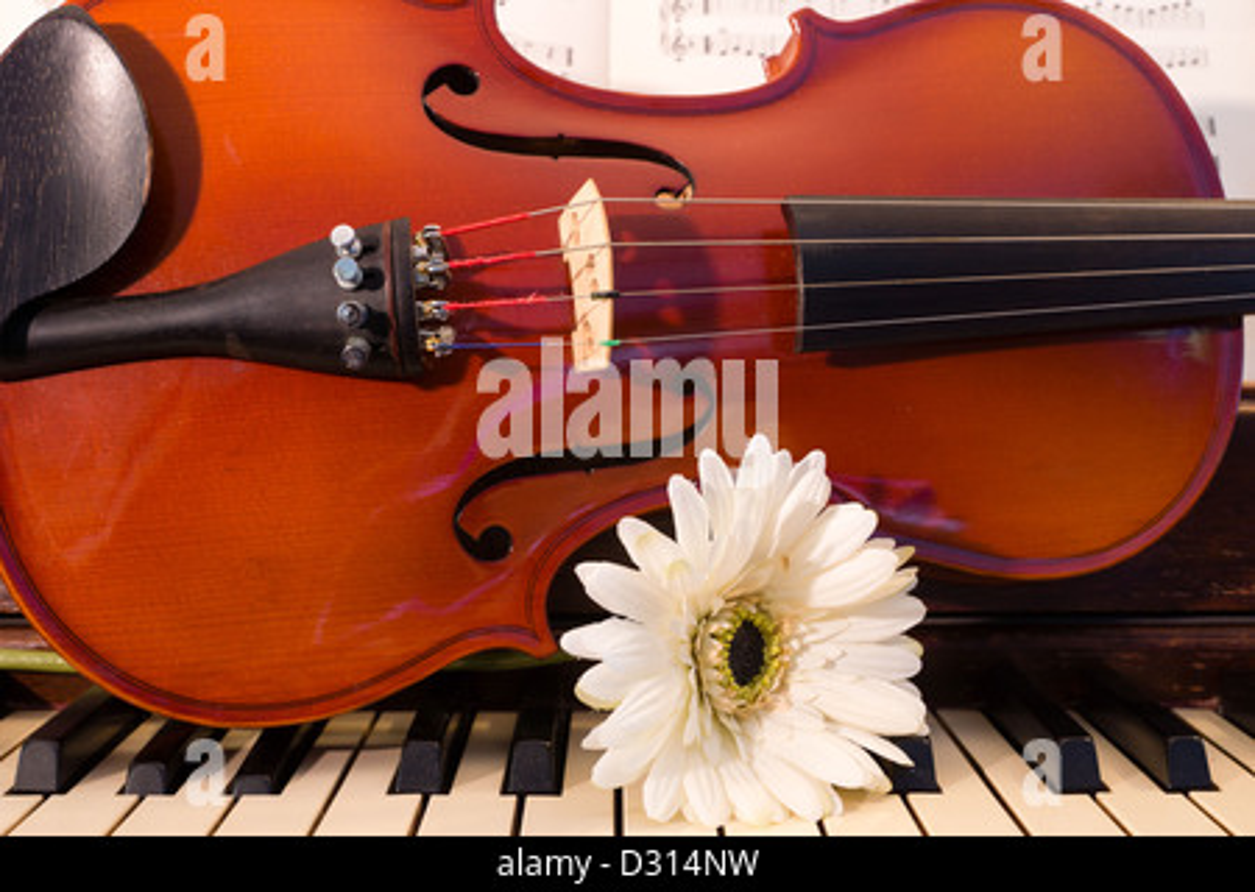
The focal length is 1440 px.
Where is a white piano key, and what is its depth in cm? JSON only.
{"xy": [1024, 784], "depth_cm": 35.7}
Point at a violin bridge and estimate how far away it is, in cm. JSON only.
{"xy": [589, 277], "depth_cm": 35.5}
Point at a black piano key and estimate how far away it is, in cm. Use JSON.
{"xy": [73, 742], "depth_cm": 36.0}
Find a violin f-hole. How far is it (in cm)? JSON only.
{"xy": [542, 143], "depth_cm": 37.1}
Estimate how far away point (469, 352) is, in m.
0.36
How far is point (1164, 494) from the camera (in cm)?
37.7
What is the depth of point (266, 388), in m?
0.35
